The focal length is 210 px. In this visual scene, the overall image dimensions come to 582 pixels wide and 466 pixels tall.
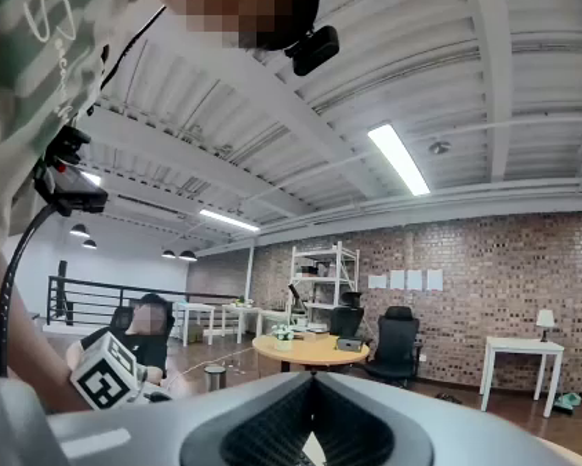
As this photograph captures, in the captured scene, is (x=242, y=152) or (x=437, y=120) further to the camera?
(x=242, y=152)

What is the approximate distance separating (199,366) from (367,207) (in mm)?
3356

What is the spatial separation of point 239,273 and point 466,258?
16.188 ft

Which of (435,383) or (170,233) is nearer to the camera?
(435,383)

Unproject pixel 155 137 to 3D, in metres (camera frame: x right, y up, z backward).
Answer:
(-1.670, 1.223, -2.322)

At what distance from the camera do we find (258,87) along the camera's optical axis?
1.54 m

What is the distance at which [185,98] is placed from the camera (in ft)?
6.32

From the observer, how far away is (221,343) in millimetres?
3599

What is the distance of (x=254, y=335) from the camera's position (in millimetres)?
4447

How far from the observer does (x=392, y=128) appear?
133.5 cm

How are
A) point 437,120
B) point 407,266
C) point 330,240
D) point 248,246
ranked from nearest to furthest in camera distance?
point 437,120, point 407,266, point 330,240, point 248,246

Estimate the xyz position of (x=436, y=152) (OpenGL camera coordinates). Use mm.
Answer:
(1184, 726, -1480)

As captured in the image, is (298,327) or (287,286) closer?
(298,327)

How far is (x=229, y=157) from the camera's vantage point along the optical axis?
9.532 feet

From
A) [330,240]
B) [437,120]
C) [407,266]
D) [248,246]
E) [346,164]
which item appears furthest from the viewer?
[248,246]

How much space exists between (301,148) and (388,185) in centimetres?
147.0

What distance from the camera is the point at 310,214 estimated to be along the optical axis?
3.58 metres

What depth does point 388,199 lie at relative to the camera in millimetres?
2650

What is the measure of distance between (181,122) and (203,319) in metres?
3.95

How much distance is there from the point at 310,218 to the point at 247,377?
9.004 ft

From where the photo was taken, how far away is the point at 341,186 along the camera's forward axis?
3.33m

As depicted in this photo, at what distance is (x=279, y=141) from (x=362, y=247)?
6.794 ft

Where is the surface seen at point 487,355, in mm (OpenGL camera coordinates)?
(2322, -1352, -1525)
